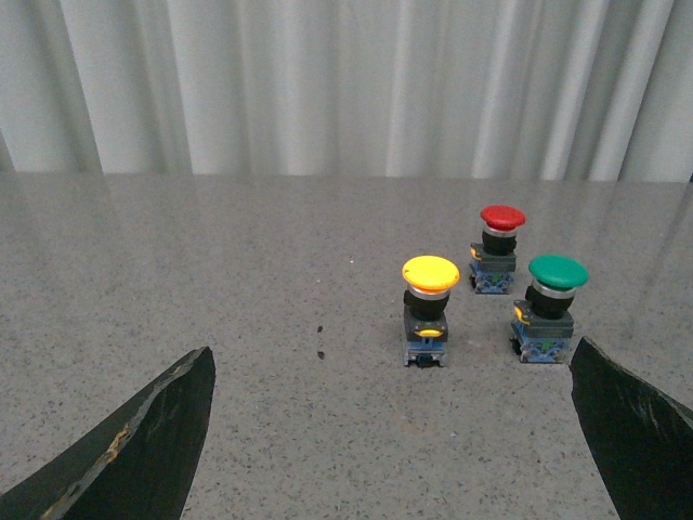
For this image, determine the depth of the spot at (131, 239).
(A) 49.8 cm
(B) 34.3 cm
A
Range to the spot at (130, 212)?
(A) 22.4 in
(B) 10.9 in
A
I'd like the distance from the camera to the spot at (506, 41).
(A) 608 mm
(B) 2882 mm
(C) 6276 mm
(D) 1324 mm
A
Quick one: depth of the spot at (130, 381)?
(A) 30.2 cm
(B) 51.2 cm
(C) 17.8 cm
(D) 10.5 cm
A
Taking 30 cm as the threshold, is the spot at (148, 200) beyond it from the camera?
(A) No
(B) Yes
B
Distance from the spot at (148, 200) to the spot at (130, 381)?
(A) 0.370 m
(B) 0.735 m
A
